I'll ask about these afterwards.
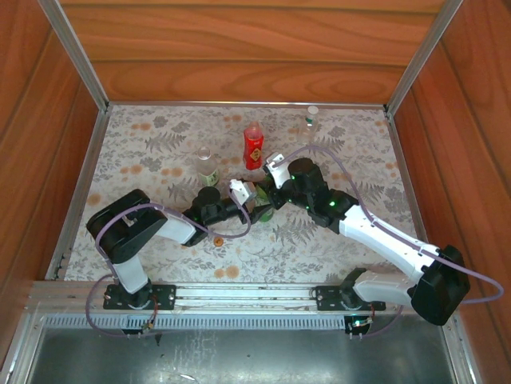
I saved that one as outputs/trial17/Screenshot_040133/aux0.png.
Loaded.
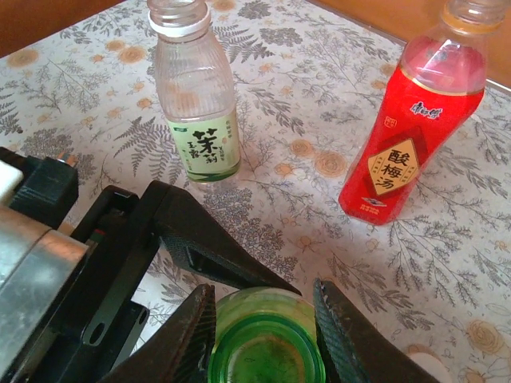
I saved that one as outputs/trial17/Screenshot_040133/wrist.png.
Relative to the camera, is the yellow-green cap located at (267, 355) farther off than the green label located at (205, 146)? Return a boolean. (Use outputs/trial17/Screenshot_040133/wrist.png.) false
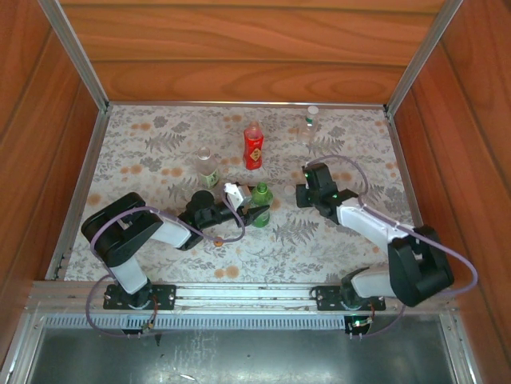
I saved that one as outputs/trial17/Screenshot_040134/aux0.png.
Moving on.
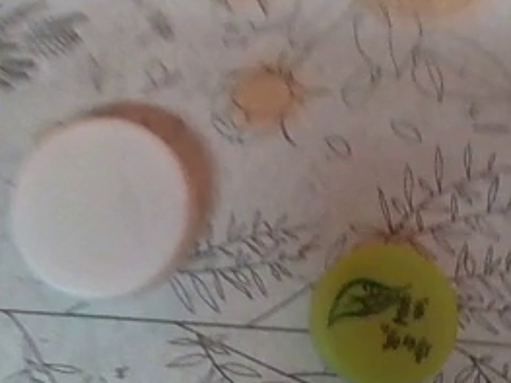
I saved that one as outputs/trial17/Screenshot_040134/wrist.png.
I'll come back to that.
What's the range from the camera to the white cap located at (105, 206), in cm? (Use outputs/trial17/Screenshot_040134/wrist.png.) 15.9 cm
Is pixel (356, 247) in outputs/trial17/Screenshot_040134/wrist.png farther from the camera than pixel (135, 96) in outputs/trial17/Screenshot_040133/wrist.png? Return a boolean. false
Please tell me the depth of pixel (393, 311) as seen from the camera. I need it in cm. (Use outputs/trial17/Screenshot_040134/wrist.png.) 15.3 cm
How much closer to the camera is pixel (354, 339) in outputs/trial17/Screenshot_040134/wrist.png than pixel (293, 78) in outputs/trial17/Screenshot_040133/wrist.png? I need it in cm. 29.8 cm
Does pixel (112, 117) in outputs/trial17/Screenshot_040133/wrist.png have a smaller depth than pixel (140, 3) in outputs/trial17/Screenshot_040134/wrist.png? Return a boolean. false
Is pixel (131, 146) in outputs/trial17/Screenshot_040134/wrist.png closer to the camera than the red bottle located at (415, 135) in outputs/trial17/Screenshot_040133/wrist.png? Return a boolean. true
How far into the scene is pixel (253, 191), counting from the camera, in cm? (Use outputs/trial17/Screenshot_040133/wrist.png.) 35.2 cm
